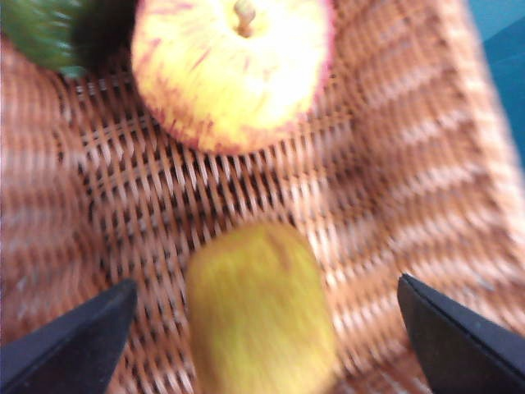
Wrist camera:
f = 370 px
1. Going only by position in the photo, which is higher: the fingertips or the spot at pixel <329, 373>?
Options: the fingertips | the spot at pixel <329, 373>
the fingertips
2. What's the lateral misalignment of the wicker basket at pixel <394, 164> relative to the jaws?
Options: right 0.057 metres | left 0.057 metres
right 0.057 metres
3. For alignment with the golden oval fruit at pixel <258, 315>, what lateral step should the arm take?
Left 0.004 metres.
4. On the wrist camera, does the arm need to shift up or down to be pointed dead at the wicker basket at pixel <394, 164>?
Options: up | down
up
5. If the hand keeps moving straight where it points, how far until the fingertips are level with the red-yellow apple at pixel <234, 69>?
0.014 metres.
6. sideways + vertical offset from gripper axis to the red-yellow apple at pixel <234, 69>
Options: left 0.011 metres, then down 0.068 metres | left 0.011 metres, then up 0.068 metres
left 0.011 metres, then up 0.068 metres
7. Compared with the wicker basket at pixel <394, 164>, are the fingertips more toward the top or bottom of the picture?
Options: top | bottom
bottom
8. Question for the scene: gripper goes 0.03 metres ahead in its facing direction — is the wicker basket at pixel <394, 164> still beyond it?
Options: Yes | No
Yes
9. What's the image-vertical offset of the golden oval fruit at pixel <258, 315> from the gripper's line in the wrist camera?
Down 0.008 metres.
